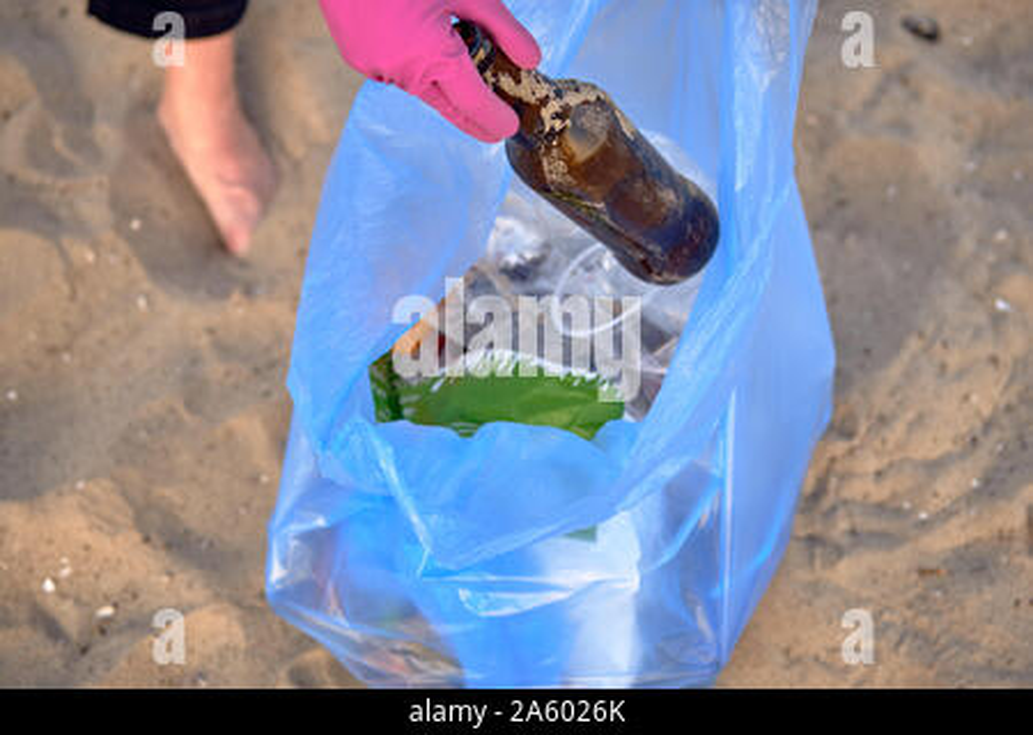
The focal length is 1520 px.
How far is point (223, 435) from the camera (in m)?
1.197
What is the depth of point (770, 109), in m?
0.911
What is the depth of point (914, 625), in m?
1.109
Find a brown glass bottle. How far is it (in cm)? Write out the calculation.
Position in the image: (600, 168)
Edges: (455, 26), (701, 267)
Size in pixels = √((701 − 455)² + (267 − 26)²) = 344 px
True size ≈ 20.0 cm
Depth = focal length × true size / size in pixels = 1520 × 20.0 / 344 = 88.4 cm
